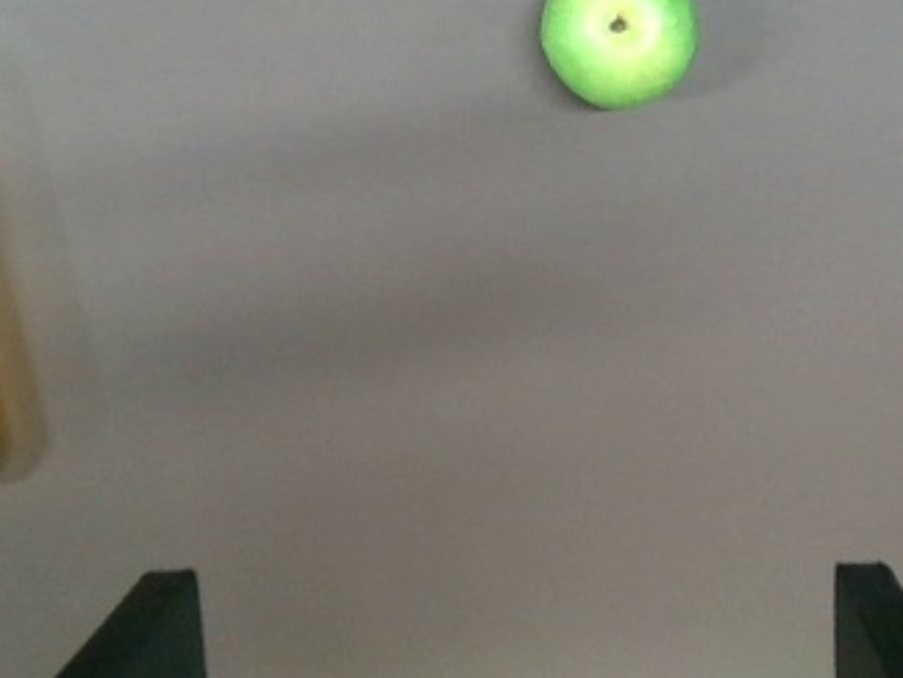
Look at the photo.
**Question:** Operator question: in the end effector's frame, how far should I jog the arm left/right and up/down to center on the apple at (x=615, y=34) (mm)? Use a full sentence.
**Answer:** It's 27 mm right and 96 mm up in the gripper's frame.

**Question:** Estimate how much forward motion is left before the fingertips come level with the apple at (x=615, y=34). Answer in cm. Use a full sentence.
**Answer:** Counting only the direction the gripper points, the apple at (x=615, y=34) is ahead of the jaw tips by 38 cm.

